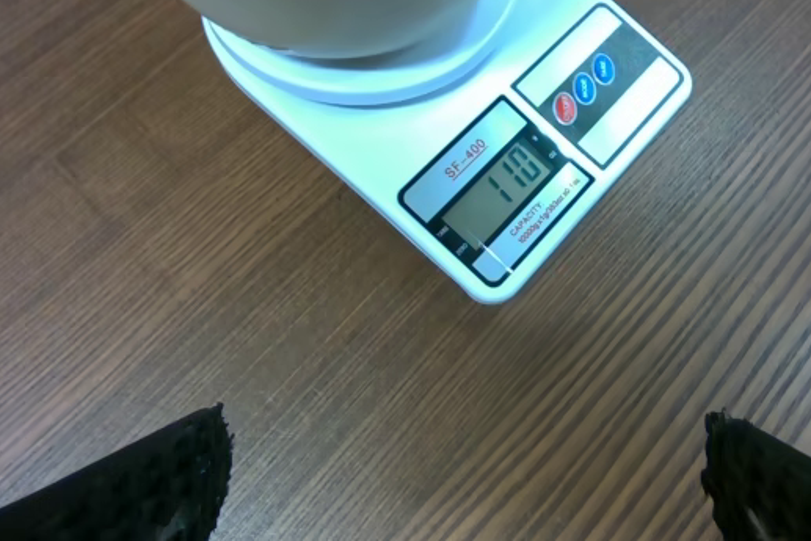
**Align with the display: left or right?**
Right

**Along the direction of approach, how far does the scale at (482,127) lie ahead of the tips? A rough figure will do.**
150 mm

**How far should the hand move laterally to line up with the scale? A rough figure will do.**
Right: 2 mm

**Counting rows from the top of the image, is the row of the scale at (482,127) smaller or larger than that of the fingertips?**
Smaller

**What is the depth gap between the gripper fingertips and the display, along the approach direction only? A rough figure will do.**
138 mm

